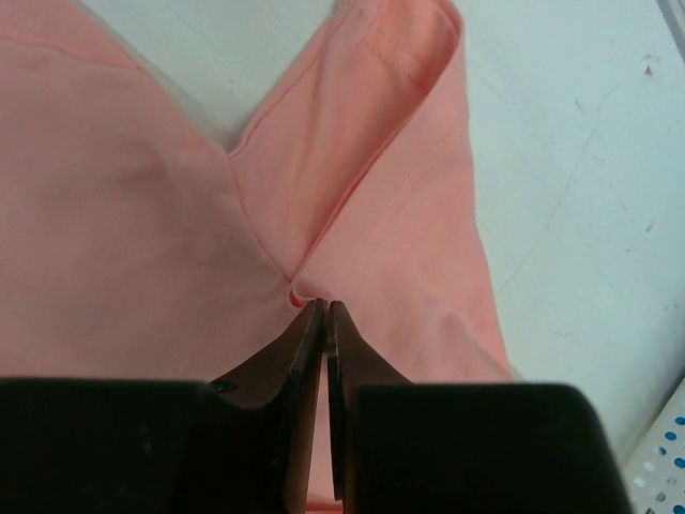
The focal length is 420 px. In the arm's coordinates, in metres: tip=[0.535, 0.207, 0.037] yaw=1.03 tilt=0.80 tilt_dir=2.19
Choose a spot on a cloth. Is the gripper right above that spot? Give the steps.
Cloth: at (161, 252)
Where the gripper would land: (314, 301)
Offset right in the picture: about -0.053 m
Offset up in the picture: about 0.022 m
Picture right, in the arm's axes = (cos(yaw), sin(yaw)) = (cos(1.03), sin(1.03)) = (0.515, 0.857)
Picture up, in the arm's axes = (-sin(yaw), cos(yaw)) = (-0.857, 0.515)
Move = offset right * picture right + offset up * picture up = -0.053 * (0.515, 0.857) + 0.022 * (-0.857, 0.515) = (-0.046, -0.034) m
Target = tip + move = (0.535, 0.207) + (-0.046, -0.034) = (0.489, 0.173) m
Length of the move = sqrt((-0.046)^2 + (-0.034)^2) = 0.057 m
Lined up (within 0.02 m)? 0.057 >= 0.02, so no
